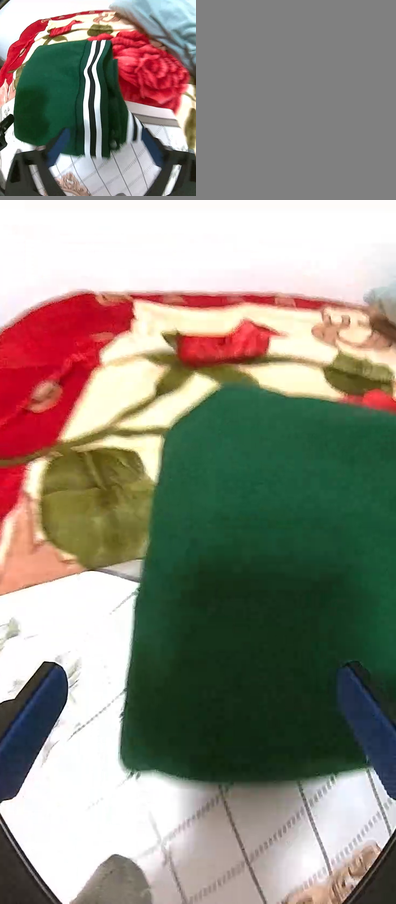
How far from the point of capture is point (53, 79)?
0.163 metres

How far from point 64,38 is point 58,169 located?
1.567ft

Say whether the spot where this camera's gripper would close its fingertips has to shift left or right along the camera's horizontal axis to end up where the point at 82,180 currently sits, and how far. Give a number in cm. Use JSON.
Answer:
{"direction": "left", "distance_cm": 5.8}

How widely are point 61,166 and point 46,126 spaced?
0.133 m

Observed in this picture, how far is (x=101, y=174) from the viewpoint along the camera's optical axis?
166 millimetres

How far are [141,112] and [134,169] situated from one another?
0.151 meters

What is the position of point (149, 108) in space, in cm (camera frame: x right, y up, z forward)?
(13.6, -2.5, 21.5)

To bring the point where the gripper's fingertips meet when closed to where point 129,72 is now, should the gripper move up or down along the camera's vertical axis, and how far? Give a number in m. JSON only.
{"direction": "up", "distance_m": 0.116}

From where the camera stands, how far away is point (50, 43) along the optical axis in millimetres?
335

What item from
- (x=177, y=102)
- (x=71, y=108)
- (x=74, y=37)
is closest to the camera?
(x=71, y=108)

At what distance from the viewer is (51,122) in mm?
144

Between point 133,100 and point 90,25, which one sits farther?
point 90,25

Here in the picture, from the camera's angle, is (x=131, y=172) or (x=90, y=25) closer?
(x=131, y=172)

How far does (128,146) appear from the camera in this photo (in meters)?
0.187

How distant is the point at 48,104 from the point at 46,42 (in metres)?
0.380

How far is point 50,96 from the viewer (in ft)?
0.512

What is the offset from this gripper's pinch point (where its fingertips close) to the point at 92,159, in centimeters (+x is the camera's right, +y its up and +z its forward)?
(-2.7, -9.9, 5.5)

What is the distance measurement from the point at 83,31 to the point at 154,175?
59.2cm

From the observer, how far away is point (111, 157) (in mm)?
181

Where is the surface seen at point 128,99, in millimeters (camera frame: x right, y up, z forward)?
(79, -3, 232)

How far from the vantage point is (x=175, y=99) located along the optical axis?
0.723ft

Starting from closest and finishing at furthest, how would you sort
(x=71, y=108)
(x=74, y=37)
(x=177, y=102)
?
1. (x=71, y=108)
2. (x=177, y=102)
3. (x=74, y=37)

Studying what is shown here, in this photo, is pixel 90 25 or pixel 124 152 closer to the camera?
pixel 124 152

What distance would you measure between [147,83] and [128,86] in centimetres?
5.9

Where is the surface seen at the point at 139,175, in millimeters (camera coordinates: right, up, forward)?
(103, -201, 158)

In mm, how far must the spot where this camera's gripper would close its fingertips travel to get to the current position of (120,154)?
115

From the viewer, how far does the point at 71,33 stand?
34.2cm
